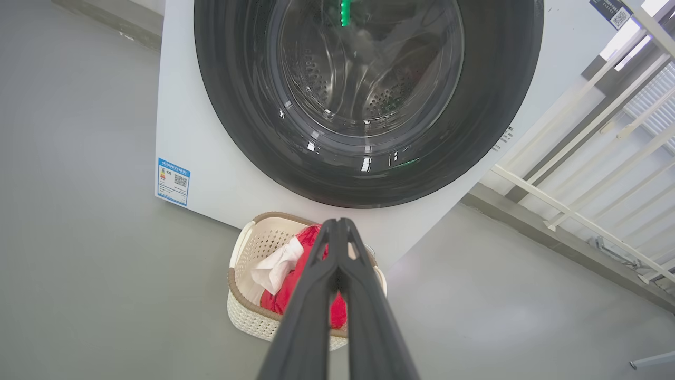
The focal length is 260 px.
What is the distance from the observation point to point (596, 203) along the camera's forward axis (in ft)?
4.918

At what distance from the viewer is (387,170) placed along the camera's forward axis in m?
0.465

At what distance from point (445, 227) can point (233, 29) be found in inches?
42.28

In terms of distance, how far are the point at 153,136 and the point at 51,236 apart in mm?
393

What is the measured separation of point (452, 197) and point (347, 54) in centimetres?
33.5

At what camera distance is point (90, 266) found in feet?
1.473

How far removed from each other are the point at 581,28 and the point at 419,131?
0.259 m

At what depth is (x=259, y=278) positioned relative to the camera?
1.569ft

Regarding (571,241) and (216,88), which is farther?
(571,241)

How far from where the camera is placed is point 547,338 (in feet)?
2.814

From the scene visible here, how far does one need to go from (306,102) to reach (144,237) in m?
0.441

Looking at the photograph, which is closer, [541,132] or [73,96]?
[73,96]

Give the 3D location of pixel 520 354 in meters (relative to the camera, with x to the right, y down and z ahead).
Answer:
(0.544, 0.506, 0.749)

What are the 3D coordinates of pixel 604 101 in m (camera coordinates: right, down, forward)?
(1.326, -0.420, 1.223)

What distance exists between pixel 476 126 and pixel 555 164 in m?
1.471

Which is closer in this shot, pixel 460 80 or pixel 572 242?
pixel 460 80

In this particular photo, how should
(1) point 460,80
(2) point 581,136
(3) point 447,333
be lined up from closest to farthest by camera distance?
1. (1) point 460,80
2. (3) point 447,333
3. (2) point 581,136

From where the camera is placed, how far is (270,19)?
0.376 meters

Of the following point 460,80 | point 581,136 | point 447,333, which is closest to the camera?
point 460,80

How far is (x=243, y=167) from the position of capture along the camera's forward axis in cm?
51.9

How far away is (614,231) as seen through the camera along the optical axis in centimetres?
158.8

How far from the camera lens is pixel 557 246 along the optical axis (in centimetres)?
147.5

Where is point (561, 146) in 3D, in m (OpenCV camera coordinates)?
(1.229, -0.213, 1.384)
